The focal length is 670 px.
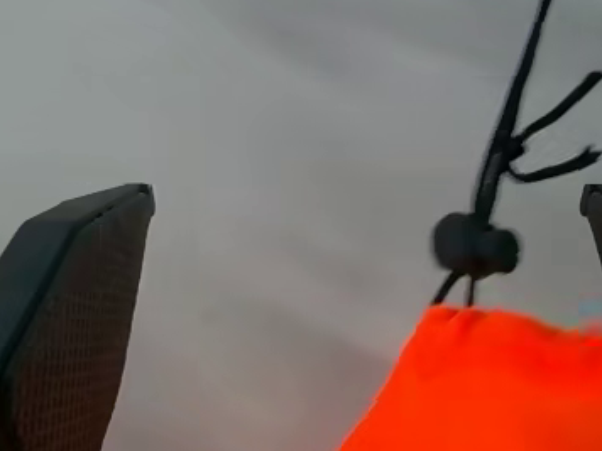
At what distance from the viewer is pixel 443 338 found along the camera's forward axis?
0.181 metres

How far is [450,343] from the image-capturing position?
7.08 inches

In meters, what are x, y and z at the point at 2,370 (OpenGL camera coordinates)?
(-0.027, -0.013, -0.061)

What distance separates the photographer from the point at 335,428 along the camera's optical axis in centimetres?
16.7

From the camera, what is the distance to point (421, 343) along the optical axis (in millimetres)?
182

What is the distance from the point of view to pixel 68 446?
0.238 ft

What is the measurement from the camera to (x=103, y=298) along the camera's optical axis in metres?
0.082

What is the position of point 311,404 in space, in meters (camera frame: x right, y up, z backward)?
(0.003, -0.044, -0.171)

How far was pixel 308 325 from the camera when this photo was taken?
18.6cm

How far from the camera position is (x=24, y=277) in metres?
0.069

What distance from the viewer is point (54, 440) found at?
6.9 cm
